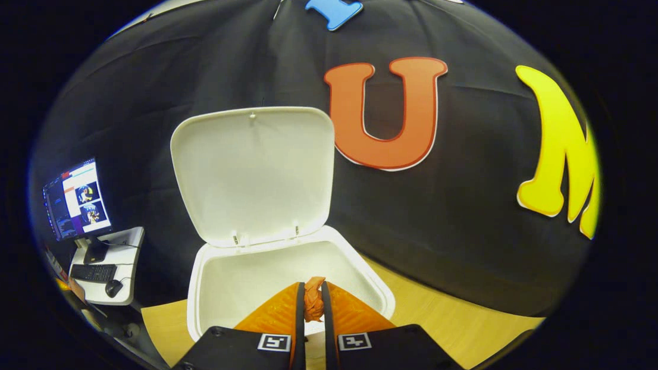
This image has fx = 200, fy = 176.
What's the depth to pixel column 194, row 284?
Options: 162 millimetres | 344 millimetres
162 millimetres
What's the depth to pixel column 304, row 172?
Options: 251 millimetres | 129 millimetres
251 millimetres
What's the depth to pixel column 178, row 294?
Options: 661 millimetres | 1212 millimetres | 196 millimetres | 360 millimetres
661 millimetres
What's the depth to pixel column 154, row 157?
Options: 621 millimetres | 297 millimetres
621 millimetres
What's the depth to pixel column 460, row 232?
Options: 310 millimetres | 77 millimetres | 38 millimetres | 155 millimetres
310 millimetres
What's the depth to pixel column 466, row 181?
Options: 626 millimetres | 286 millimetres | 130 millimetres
286 millimetres
